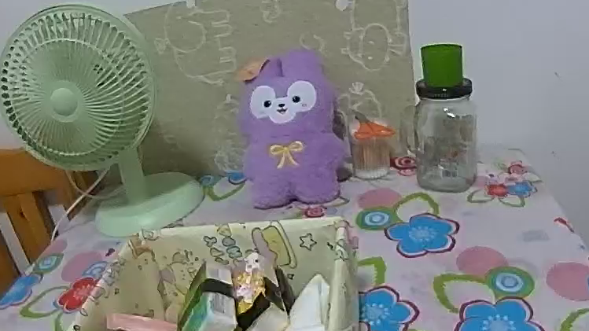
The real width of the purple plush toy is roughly 4.8 inches.
